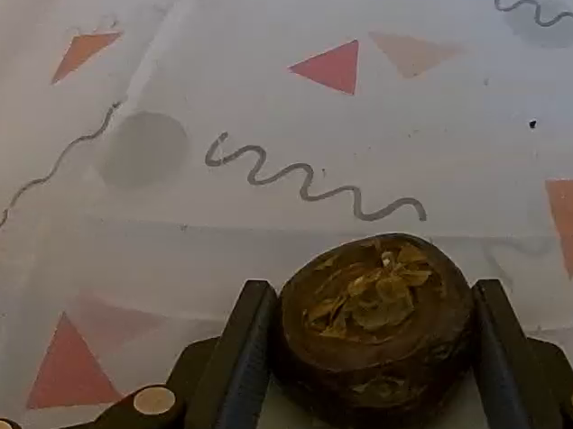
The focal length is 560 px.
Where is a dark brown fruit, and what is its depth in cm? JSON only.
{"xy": [376, 343], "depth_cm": 9.9}
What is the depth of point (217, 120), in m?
0.17
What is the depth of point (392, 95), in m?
0.17
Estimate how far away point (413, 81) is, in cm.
17.9
